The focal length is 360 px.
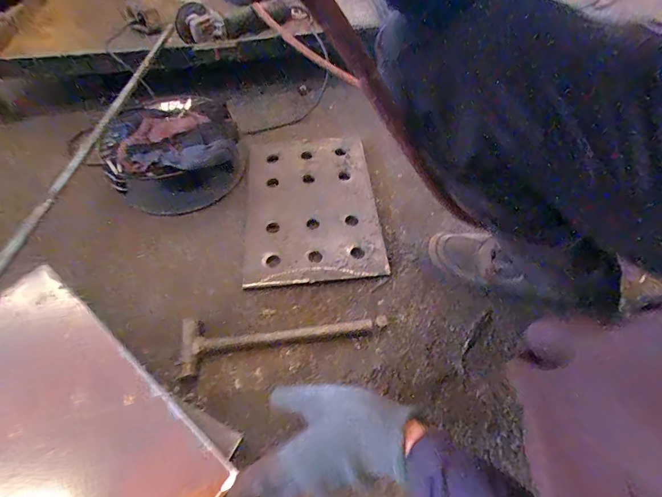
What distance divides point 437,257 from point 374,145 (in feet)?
1.066

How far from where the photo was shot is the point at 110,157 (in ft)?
2.163

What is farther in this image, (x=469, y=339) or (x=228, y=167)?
(x=228, y=167)

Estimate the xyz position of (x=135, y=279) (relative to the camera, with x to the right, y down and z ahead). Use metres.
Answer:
(-0.318, 0.051, 0.588)

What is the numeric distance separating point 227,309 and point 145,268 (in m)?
0.158

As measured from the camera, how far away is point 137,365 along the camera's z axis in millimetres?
375

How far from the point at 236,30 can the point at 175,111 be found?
25.3 centimetres

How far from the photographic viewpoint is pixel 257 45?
0.710 meters

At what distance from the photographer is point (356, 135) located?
81.0 cm

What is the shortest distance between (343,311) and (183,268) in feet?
0.933

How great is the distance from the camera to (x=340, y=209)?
2.286 ft

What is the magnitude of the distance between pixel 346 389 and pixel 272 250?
0.381m

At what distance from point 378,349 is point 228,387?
224 mm

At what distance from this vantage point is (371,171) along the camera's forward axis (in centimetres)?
75.8

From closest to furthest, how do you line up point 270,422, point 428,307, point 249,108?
point 270,422 < point 428,307 < point 249,108

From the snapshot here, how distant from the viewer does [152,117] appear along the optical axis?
2.496ft

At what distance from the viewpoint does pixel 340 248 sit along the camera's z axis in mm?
643

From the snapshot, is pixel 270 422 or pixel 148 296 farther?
pixel 148 296

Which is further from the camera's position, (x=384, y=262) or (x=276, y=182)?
(x=276, y=182)

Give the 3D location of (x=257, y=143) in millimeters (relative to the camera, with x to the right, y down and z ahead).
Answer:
(-164, -234, 804)

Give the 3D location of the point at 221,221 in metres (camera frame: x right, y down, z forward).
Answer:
(-0.212, -0.051, 0.701)

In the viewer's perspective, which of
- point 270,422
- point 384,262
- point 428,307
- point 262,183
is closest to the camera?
point 270,422

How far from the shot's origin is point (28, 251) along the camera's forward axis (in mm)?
471
